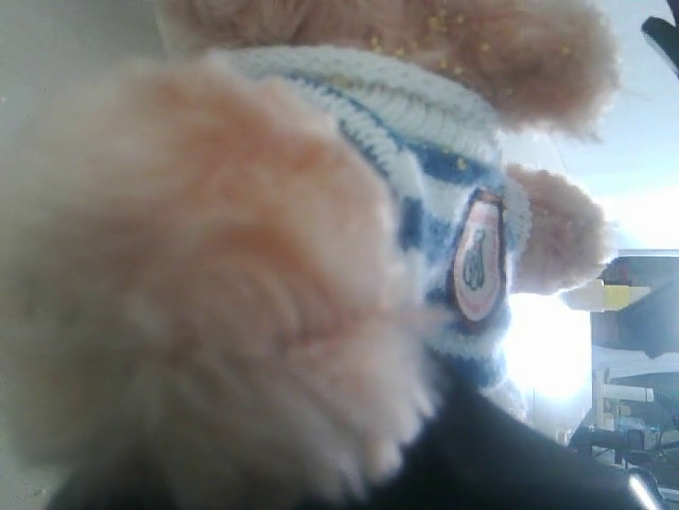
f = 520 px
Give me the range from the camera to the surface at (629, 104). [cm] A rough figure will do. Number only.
107
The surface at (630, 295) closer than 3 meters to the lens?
Yep.
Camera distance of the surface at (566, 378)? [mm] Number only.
1159
